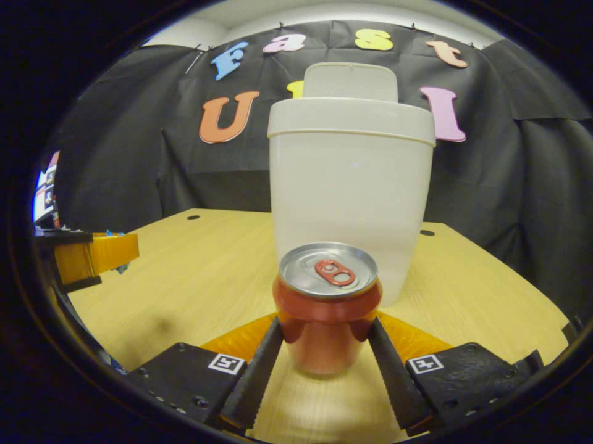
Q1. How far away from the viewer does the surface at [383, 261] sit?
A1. about 21.1 cm

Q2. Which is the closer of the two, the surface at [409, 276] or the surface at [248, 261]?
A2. the surface at [409, 276]

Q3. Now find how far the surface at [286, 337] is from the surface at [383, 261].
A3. about 15.2 cm

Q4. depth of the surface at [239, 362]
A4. about 6.7 cm

